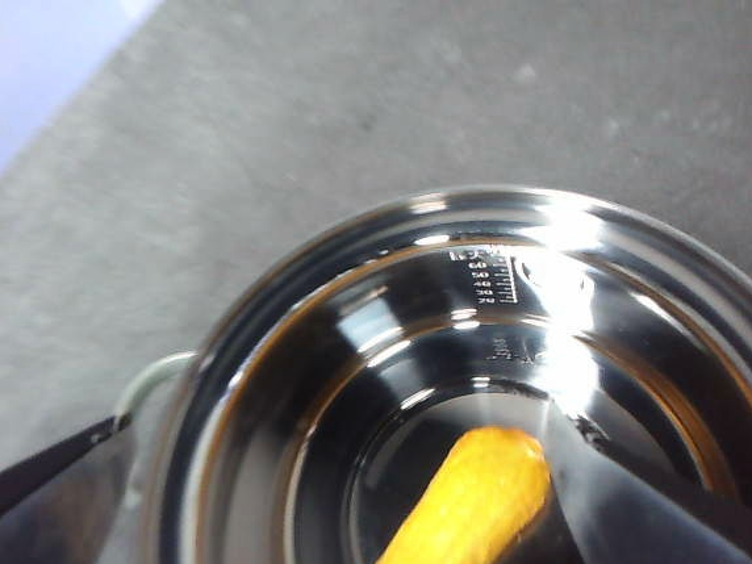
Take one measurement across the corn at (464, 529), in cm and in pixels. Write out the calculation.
Physical span ≈ 3.8 cm
Edge pixels: (423, 495), (499, 557)
Apparent span = √((499 − 423)² + (557 − 495)²) = 98 px
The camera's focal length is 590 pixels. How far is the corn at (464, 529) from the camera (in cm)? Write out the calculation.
Depth = focal length × physical span / apparent span = 590 × 3.8 / 98 = 22.9 cm
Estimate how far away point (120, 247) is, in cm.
49.0
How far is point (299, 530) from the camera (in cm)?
28.1
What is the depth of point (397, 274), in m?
0.258
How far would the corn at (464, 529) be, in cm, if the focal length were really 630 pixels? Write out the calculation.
Depth = focal length × physical span / apparent span = 630 × 3.8 / 98 = 24.4 cm
